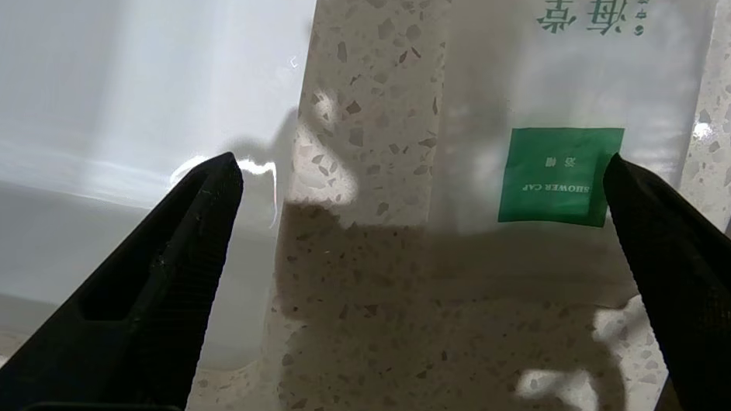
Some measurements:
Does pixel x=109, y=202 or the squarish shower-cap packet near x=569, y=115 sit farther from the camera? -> Pixel x=109, y=202.
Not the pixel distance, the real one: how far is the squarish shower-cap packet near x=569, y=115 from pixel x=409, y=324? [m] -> Approx. 0.076 m.
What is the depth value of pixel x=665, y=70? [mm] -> Approx. 116 mm.
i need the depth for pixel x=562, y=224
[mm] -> Approx. 137 mm.
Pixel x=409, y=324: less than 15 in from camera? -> Yes.
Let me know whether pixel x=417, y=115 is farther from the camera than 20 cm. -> No.
